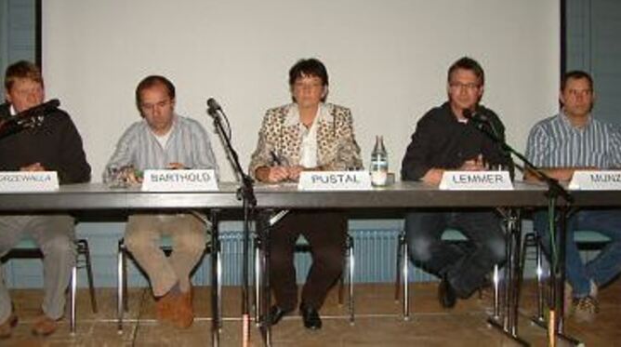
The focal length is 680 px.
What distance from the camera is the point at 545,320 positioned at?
3579mm

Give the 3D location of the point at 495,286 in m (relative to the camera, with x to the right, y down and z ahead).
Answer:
(0.96, 0.59, 3.56)

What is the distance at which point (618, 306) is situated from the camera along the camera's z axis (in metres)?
3.96

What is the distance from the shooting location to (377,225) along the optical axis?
451 centimetres

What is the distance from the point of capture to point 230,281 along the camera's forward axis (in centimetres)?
448

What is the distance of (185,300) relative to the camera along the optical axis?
344cm

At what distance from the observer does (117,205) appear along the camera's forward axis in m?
2.62

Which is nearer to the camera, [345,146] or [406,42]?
[345,146]

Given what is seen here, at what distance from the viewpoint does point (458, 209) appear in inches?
141

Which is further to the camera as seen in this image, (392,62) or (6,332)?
(392,62)

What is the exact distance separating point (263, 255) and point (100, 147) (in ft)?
6.08

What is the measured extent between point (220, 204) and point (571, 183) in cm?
150

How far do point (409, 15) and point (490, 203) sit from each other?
2.00 m

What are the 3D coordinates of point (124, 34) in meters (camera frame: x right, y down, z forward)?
(-1.15, -0.86, 4.23)

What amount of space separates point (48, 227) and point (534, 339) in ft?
7.86

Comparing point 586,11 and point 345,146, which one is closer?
point 345,146

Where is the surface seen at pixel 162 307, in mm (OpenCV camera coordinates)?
(-752, 679, 3471)

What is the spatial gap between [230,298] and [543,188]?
2121 millimetres

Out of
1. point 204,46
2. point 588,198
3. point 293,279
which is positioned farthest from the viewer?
point 204,46

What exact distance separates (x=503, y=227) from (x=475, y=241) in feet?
0.58

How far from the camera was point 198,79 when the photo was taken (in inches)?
169

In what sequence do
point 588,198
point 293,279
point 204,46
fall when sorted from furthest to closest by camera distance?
point 204,46 > point 293,279 > point 588,198

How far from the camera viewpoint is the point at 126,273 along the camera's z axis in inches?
166
